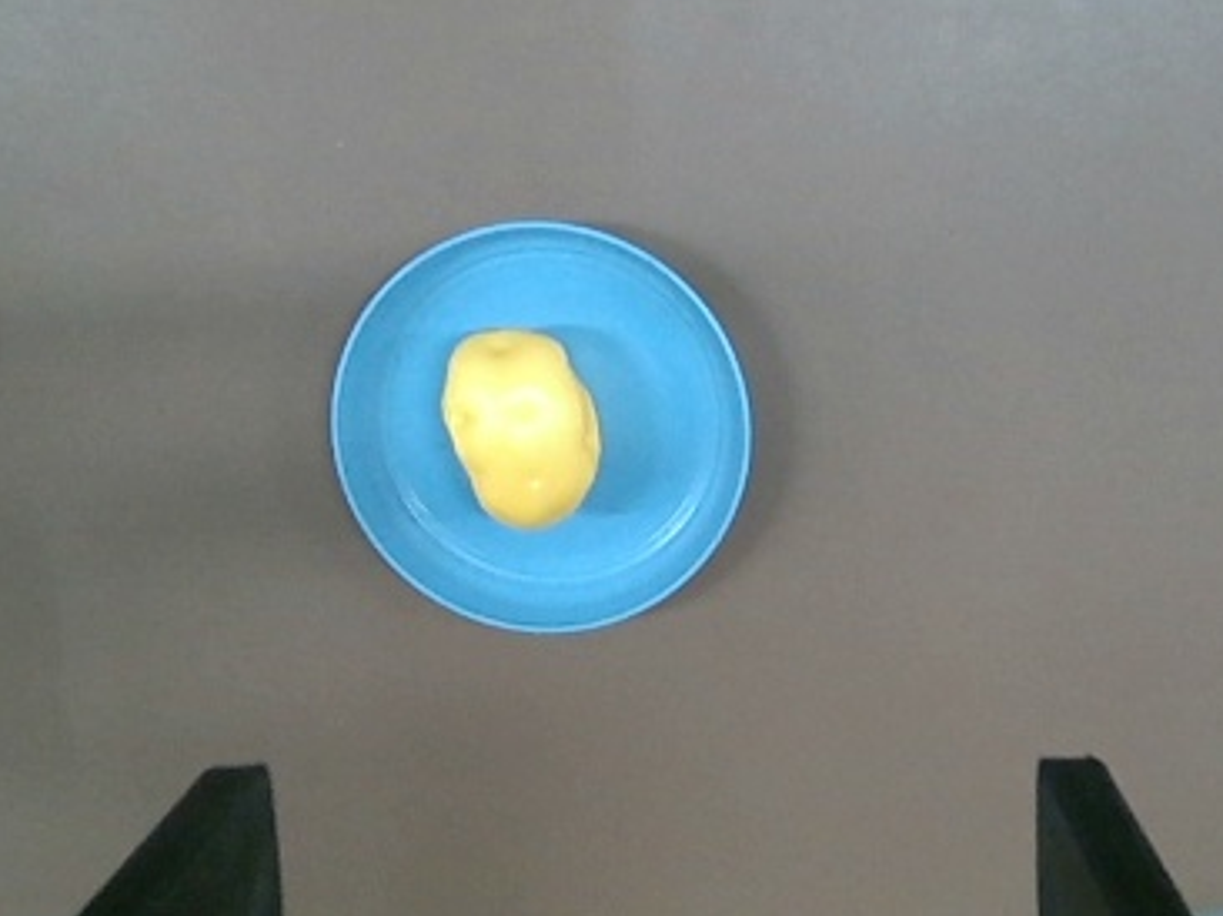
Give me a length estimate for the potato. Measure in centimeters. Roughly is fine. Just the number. 9
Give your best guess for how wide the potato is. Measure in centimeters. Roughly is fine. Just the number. 6
